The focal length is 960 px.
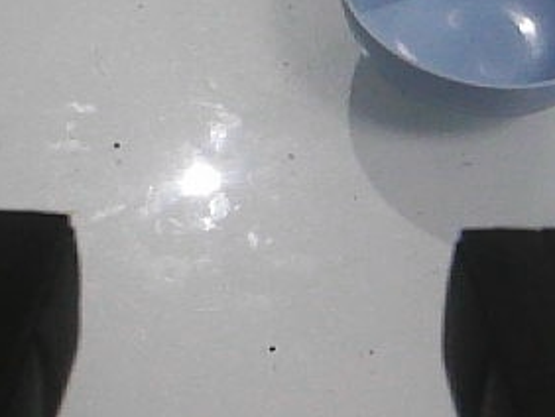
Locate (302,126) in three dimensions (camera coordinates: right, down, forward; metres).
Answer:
(0.011, -0.037, 0.441)

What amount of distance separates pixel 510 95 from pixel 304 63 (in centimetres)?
11.3

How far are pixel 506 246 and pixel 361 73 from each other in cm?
35.4

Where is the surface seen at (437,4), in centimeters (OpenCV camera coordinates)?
(8.0, -10.0, 47.0)

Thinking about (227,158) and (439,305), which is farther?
(227,158)

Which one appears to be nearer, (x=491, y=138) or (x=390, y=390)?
(x=390, y=390)

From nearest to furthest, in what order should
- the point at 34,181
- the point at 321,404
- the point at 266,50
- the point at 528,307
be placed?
the point at 528,307 → the point at 321,404 → the point at 34,181 → the point at 266,50

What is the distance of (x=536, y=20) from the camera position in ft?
1.52

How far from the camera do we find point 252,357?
1.270ft

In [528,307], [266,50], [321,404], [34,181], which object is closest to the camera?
[528,307]

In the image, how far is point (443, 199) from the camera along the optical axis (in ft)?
1.38

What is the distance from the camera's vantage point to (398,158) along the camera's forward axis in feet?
1.42

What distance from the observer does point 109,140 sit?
17.17 inches

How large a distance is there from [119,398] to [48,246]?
0.924 ft

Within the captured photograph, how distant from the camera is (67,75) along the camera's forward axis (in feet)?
1.49

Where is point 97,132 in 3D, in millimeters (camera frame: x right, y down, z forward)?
(-82, -34, 439)

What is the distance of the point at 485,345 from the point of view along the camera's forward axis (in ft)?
0.32

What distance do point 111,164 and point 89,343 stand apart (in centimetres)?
8.2

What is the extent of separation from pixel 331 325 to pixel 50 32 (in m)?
0.20

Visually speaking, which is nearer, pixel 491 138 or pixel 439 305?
pixel 439 305

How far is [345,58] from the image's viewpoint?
0.46 meters

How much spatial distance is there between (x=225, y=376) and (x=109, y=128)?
0.13m

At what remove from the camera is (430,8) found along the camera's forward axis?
0.47 meters
